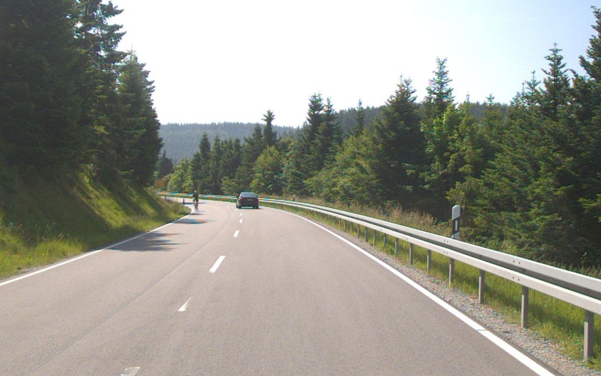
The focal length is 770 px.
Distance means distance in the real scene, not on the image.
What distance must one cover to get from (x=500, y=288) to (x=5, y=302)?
7290 mm

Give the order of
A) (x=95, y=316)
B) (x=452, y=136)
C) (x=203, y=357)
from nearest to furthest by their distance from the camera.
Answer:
(x=203, y=357), (x=95, y=316), (x=452, y=136)

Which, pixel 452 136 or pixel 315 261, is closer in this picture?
pixel 315 261

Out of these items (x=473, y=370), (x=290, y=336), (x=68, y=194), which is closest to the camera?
(x=473, y=370)

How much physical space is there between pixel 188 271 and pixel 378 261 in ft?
14.6

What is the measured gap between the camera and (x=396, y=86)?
172 ft

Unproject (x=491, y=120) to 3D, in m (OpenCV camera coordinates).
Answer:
(12.62, -4.23, 50.70)

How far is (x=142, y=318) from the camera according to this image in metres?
9.49

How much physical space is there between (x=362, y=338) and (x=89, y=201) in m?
30.3

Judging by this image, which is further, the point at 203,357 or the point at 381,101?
the point at 381,101

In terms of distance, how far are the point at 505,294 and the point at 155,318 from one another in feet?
16.4

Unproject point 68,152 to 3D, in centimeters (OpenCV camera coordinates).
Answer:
(-906, -133, 3028)

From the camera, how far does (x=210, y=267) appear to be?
15.8m

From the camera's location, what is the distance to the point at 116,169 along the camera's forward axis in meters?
48.1

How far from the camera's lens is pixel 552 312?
362 inches

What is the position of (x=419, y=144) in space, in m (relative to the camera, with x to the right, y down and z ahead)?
(8.14, -2.82, 52.60)

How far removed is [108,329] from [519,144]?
28214 mm

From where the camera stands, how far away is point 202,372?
6.67m

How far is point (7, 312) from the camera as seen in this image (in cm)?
1044

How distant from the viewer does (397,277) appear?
13.9 m

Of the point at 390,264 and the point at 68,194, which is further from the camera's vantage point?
the point at 68,194

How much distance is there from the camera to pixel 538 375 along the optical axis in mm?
6596

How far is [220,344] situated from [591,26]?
23.8 m
